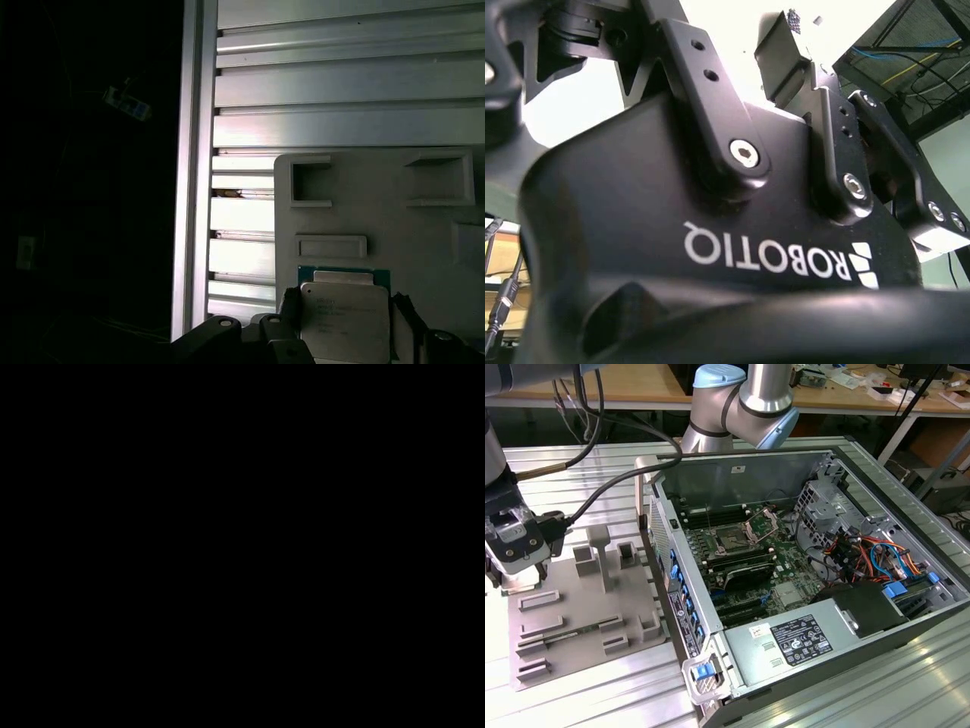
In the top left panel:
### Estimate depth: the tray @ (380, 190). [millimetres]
Estimated at 239 millimetres.

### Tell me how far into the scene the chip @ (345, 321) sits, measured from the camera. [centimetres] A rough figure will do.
That's 14 centimetres.

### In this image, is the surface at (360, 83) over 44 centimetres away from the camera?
no

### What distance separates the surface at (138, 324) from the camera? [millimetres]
The camera is 1231 millimetres from the surface at (138, 324).

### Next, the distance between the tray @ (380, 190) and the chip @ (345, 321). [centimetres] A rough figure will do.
Close to 13 centimetres.

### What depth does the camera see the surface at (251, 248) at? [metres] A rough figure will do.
Estimated at 0.27 metres.

